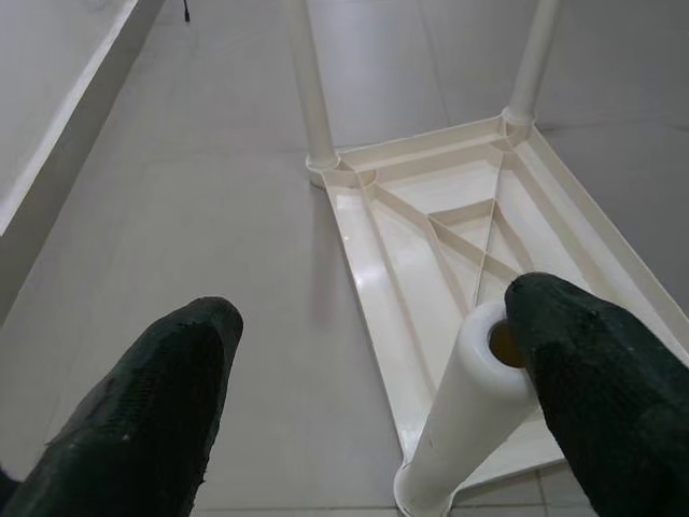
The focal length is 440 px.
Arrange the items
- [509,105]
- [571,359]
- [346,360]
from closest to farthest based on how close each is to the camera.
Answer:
[571,359], [346,360], [509,105]

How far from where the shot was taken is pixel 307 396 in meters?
0.527

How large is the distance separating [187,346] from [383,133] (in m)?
0.767

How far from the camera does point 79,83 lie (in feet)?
2.905

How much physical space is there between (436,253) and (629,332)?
0.555 m

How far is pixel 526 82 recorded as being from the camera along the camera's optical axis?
2.211 ft

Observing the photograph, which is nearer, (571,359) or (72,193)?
(571,359)

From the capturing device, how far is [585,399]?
0.067m

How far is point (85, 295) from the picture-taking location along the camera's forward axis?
649mm

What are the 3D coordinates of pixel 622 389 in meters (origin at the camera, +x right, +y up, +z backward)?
(0.038, -0.018, -0.061)

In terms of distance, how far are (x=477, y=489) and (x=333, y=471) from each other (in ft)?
0.498

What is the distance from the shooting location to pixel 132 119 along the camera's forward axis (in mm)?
892

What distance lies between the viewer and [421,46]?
95.4cm

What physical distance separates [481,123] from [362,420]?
53.0cm

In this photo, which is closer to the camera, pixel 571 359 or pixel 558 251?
pixel 571 359

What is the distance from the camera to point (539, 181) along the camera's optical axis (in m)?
0.679

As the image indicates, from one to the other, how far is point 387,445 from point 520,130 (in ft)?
1.767

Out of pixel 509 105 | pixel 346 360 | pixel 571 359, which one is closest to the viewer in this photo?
pixel 571 359

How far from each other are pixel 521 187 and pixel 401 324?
1.007 ft

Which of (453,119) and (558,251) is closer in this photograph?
(558,251)

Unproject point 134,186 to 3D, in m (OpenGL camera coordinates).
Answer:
(-0.384, 0.129, -0.784)

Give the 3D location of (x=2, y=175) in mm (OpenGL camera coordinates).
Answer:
(-546, 133, -690)

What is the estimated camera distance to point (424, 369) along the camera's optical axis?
1.709 feet
